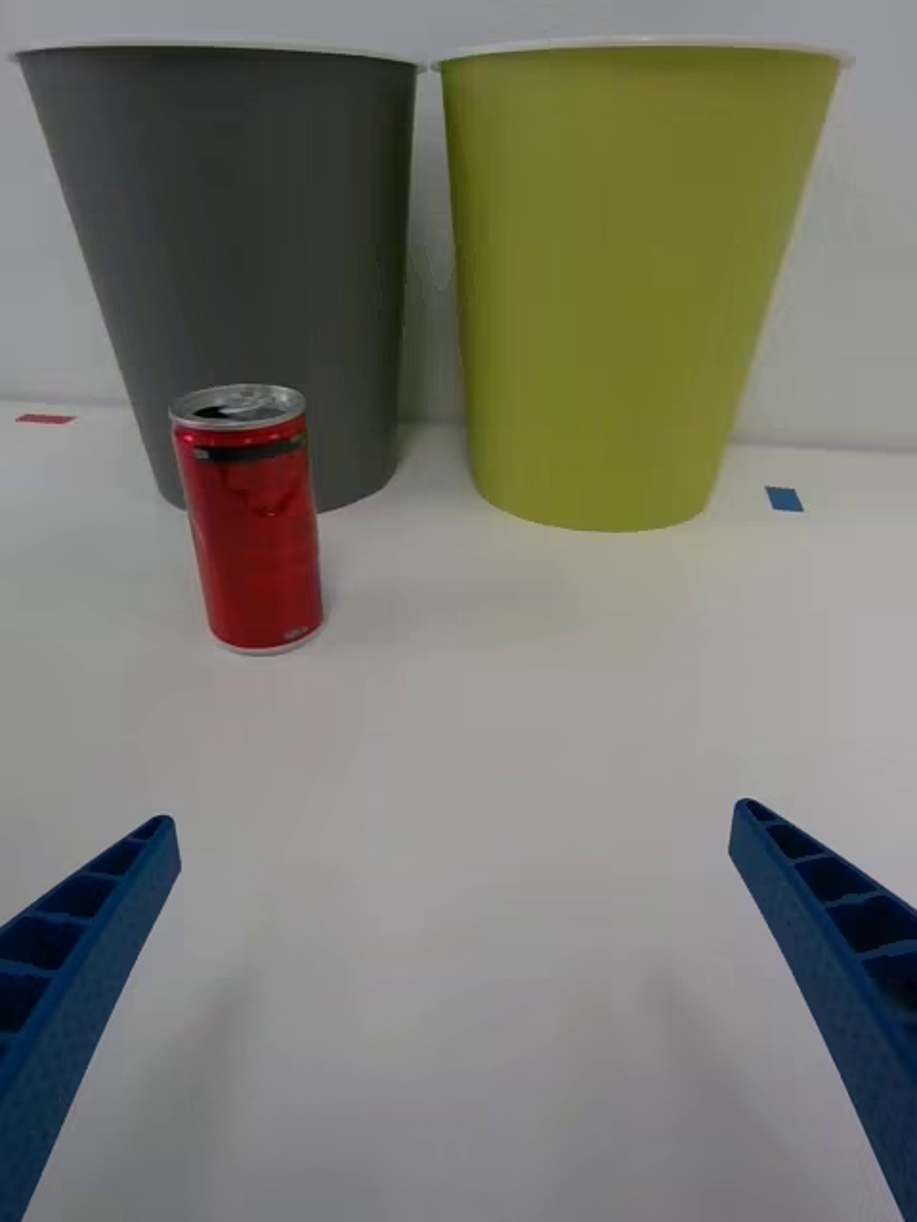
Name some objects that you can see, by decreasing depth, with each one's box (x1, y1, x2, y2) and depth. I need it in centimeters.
- dark gray bin: [17, 46, 416, 510], 34.6 cm
- yellow-green bin: [437, 40, 844, 531], 33.7 cm
- red soda can: [170, 384, 323, 653], 27.6 cm

